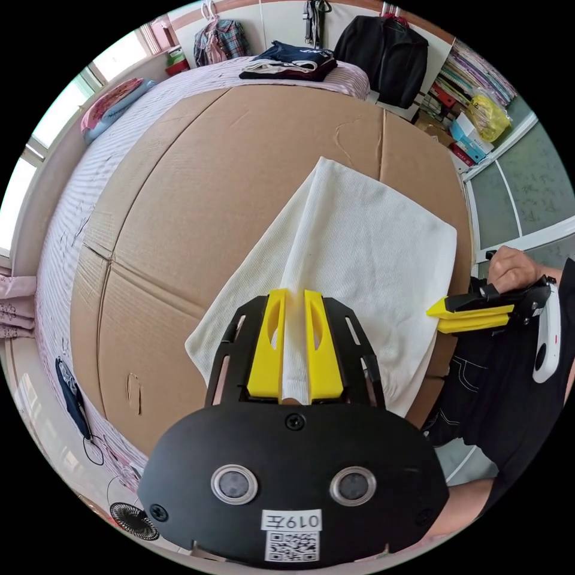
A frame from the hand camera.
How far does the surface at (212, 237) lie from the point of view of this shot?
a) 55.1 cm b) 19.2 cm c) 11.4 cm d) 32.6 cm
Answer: d) 32.6 cm
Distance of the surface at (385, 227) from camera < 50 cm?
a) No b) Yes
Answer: b) Yes
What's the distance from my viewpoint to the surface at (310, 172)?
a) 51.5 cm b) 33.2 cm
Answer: b) 33.2 cm
